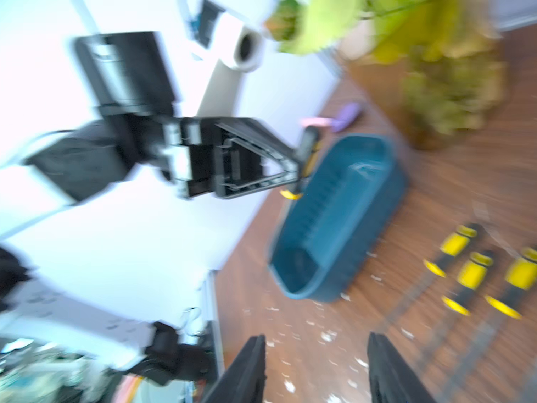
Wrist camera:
gap fingertips the dark teal storage box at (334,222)	34 centimetres
